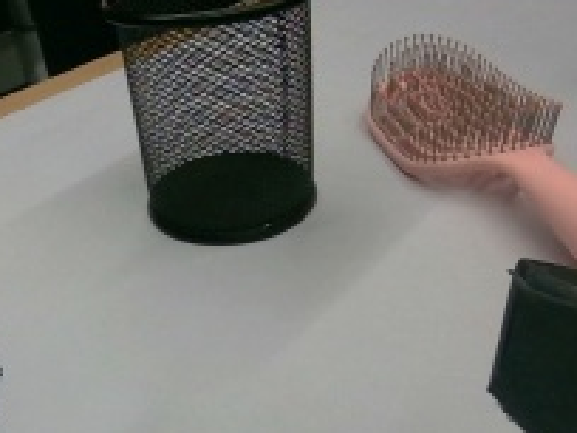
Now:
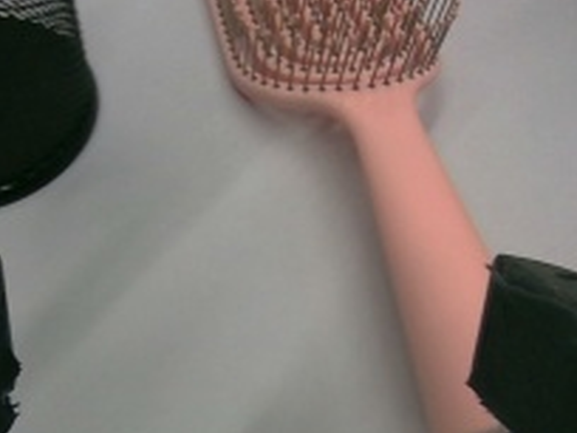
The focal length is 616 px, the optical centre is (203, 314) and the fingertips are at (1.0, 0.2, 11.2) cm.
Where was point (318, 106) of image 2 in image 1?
[474, 164]
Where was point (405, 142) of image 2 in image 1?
[554, 171]
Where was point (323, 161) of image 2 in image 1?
[485, 207]
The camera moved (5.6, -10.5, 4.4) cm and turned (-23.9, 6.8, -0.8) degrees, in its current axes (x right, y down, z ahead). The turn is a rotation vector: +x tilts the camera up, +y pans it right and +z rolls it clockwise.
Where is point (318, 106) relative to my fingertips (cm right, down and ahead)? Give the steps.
Same point in image 1: (474, 164)
Lens distortion: small
Without the rotation = (474, 164) rotated by (23.9, -6.8, 0.8) degrees = (442, -138)
Parallax in y = -138 − 106 = -244 px
Pixels from centre = -138 − 314 = -452 px
Depth = (focal length × move down − pixels from centre × move ahead) ÷ parallax = (616 × (-10.5) − (-452) × 4.4) ÷ (-244) = (-6468 − (-1988.8)) ÷ (-244) = -4479.2 ÷ (-244) = 18.4 cm
Right of the camera = (x − centre x) × depth ÷ focal length = (318 − 203) × 18.4 ÷ 616 = 3.4 cm
Down from the camera = (y − centre y) × depth ÷ focal length = (106 − 314) × 18.4 ÷ 616 = -6.2 cm
From the fingertips = (right, down, depth) − fingertips = (3.4, -6.2, 18.4) − (1.0, 0.2, 11.2) = (2.4, -6.4, 7.2) cm
Between the fingers? no
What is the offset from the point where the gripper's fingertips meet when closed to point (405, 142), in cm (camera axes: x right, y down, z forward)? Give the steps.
Same point in image 1: (554, 171)
Lens distortion: small
Without the rotation = (554, 171) rotated by (23.9, -6.8, 0.8) degrees = (526, -122)
Parallax in y = -122 − 142 = -264 px
Pixels from centre = -122 − 314 = -436 px
Depth = (focal length × move down − pixels from centre × move ahead) ÷ parallax = (616 × (-10.5) − (-436) × 4.4) ÷ (-264) = (-6468 − (-1918.4)) ÷ (-264) = -4549.6 ÷ (-264) = 17.2 cm
Right of the camera = (x − centre x) × depth ÷ focal length = (405 − 203) × 17.2 ÷ 616 = 5.6 cm
Down from the camera = (y − centre y) × depth ÷ focal length = (142 − 314) × 17.2 ÷ 616 = -4.8 cm
From the fingertips = (right, down, depth) − fingertips = (5.6, -4.8, 17.2) − (1.0, 0.2, 11.2) = (4.6, -5.0, 6.0) cm
Between the fingers? no
